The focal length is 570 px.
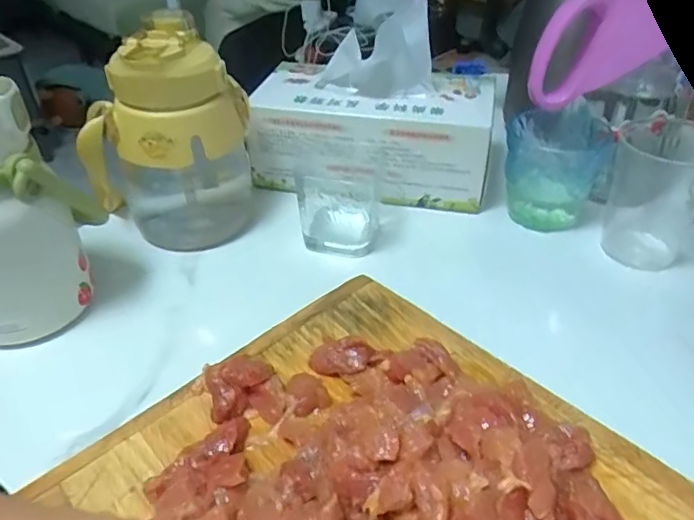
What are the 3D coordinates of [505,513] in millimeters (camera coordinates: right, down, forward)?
(72, 115, 257)

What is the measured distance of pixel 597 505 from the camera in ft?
0.87

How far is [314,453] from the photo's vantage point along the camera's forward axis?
0.29 metres

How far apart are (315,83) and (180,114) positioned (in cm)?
17.5

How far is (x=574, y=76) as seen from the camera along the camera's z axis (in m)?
0.52

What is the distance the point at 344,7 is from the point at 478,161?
1.72 meters

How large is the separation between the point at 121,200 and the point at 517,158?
1.260ft

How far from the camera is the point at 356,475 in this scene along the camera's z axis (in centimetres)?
26.8

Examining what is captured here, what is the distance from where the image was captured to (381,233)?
1.755 feet

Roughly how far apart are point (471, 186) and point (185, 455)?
1.164 feet

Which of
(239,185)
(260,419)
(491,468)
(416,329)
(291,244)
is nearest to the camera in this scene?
(491,468)

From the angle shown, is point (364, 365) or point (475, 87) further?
point (475, 87)

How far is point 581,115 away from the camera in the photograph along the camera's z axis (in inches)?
20.50

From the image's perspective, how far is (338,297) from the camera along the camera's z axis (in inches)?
16.42

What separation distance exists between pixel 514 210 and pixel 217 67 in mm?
293

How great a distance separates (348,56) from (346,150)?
0.09 meters

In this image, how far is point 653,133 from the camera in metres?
0.50

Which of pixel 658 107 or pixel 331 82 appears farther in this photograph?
pixel 331 82

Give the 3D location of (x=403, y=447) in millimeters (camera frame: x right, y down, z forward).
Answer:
(28, 91, 276)

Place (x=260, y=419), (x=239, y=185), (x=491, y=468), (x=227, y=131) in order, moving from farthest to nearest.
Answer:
(x=239, y=185) → (x=227, y=131) → (x=260, y=419) → (x=491, y=468)

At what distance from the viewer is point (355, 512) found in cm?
27.0

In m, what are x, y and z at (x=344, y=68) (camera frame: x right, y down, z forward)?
(-0.002, -0.185, 0.548)

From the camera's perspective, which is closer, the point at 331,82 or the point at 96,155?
the point at 96,155
